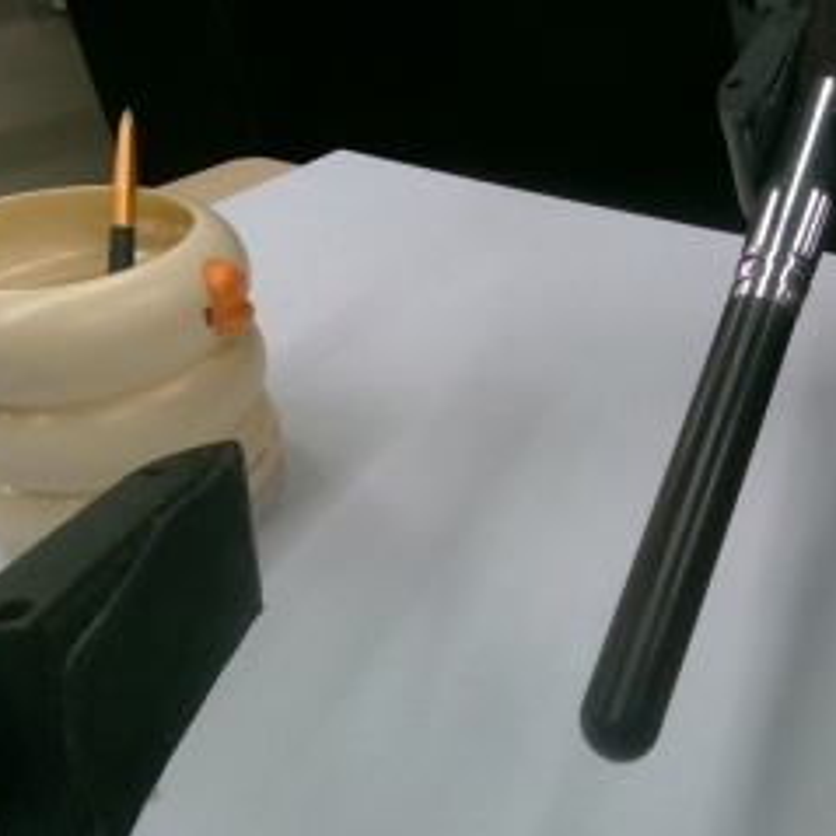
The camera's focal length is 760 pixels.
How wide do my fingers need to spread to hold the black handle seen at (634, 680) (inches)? 0.4
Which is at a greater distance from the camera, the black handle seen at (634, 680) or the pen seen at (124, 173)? pen
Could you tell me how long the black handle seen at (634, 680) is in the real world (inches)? 2.9
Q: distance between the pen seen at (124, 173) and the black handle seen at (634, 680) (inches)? 9.4
